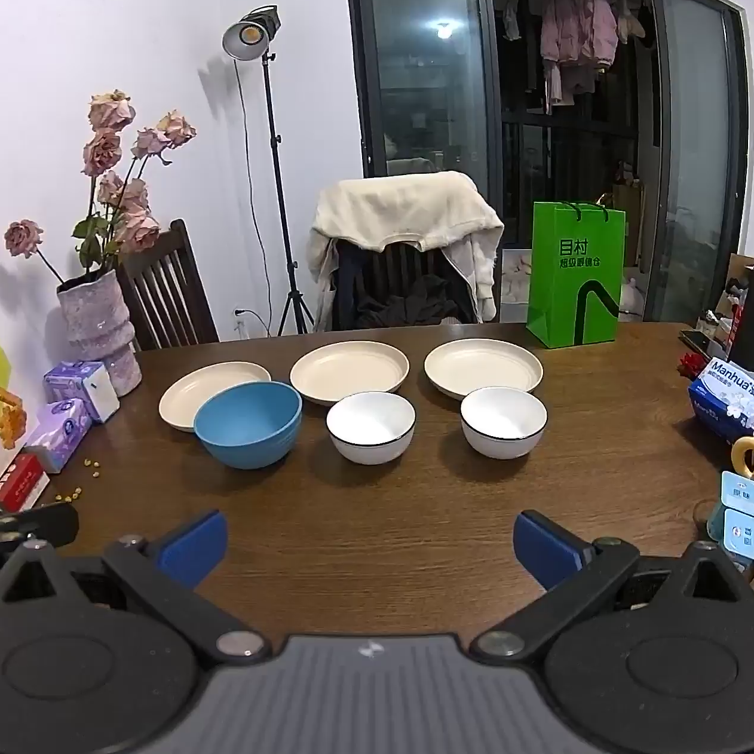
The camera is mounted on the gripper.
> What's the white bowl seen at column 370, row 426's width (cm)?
11.3 cm
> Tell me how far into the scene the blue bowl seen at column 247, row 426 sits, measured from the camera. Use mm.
644 mm
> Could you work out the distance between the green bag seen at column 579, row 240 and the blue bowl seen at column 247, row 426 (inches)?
26.1 in
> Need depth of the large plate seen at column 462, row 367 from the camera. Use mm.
767 mm
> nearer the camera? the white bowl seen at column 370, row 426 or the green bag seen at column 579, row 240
The white bowl
